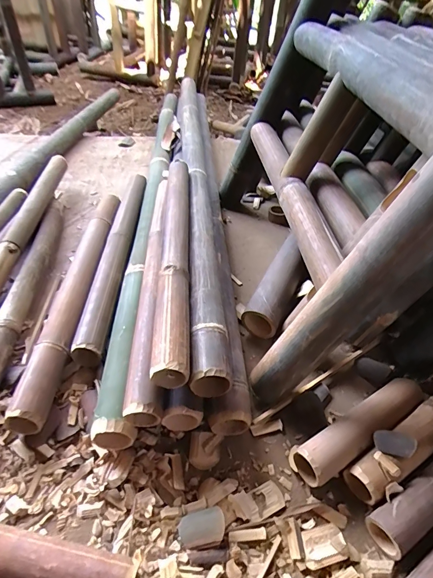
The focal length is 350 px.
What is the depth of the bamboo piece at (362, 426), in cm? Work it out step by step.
Opposite edges: (298, 473), (419, 386)
Real size ≈ 23.6 cm
Size in pixels = √((419 − 298)² + (473 − 386)²) = 149 px
Depth = focal length × real size ÷ size in pixels = 350 × 23.6 ÷ 149 = 55.4 cm
